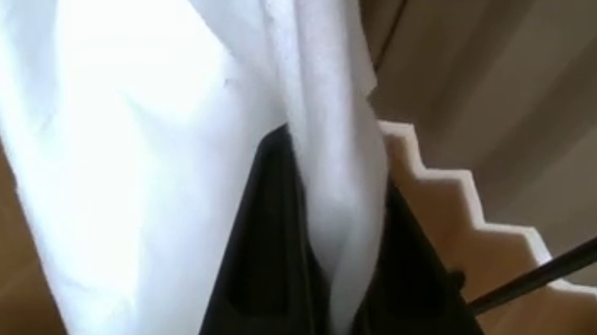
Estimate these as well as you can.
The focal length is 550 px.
depth to pixel (x=560, y=180) ... 46 in.
depth to pixel (x=525, y=113) ... 42 in.
depth to pixel (x=506, y=15) ... 36 in.
depth to pixel (x=559, y=228) ... 51 in.
depth to pixel (x=481, y=79) ... 42 in.
depth to pixel (x=432, y=199) ... 50 in.
pixel (x=553, y=15) depth (from camera) ... 34 in.
dist pixel (x=559, y=228) to pixel (x=481, y=79) ... 18 in.
